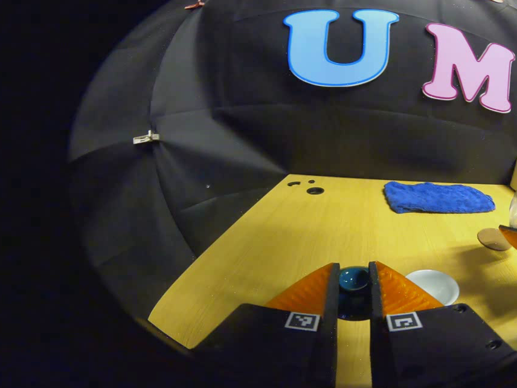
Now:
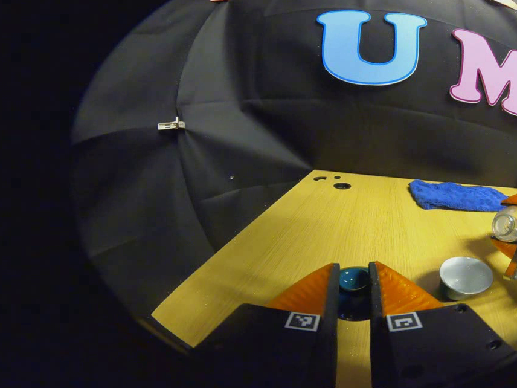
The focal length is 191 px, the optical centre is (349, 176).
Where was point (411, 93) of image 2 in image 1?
[382, 93]
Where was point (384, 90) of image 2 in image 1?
[353, 91]
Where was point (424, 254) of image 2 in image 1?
[396, 261]
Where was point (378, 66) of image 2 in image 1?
[346, 66]
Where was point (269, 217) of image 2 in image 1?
[244, 224]
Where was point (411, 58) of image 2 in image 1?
[380, 56]
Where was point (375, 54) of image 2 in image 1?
[343, 54]
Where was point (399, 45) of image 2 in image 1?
[368, 42]
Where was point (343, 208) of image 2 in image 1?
[315, 214]
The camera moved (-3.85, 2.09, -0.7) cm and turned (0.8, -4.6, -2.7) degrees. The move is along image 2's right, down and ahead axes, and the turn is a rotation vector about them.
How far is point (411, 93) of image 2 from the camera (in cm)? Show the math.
Same point in image 1: (382, 93)
Lens distortion: too large to triangulate
Depth by eye ≈ 51.1 cm
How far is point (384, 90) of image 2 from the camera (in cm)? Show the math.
Same point in image 1: (353, 91)
Lens distortion: too large to triangulate
Depth by eye ≈ 51.4 cm
